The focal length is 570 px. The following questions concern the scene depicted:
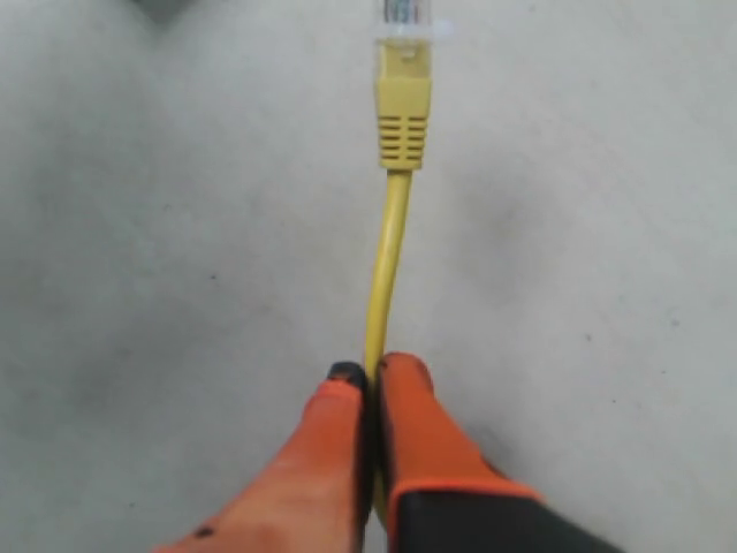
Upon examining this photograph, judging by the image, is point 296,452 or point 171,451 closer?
point 296,452

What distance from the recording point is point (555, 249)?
6.44 inches

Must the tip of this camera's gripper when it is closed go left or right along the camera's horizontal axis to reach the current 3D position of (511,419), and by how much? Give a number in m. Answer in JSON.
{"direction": "right", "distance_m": 0.040}

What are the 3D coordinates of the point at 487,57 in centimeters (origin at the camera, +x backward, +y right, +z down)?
(-16.7, 3.5, -5.7)

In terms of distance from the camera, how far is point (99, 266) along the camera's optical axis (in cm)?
16.9

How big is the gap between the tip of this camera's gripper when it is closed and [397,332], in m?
0.05

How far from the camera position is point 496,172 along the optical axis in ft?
0.54

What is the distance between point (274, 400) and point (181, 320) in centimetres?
3.6

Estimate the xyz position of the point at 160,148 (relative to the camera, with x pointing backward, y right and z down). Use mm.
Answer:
(-170, -61, -31)

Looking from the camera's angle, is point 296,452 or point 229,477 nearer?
point 296,452

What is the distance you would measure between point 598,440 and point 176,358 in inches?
4.83

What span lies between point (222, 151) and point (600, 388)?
129 millimetres

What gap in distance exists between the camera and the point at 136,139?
0.17 meters

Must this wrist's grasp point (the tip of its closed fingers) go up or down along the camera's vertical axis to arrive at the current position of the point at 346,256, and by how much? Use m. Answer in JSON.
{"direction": "up", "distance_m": 0.033}

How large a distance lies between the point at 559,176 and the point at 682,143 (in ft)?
0.12

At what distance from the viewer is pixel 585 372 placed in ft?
0.53

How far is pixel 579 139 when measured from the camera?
0.541ft

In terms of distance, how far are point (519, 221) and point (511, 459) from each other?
0.221 ft

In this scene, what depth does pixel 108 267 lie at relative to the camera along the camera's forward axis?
169mm

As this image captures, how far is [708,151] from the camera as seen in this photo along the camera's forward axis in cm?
16.3

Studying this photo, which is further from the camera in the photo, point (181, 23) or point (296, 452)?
point (181, 23)

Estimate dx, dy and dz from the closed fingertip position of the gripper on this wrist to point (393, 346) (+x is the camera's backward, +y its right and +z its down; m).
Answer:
(-0.044, 0.006, -0.007)

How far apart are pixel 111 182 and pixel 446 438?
0.429 feet

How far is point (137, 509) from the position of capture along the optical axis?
0.17 meters

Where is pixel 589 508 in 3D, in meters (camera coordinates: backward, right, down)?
(-0.160, 0.062, 0.072)
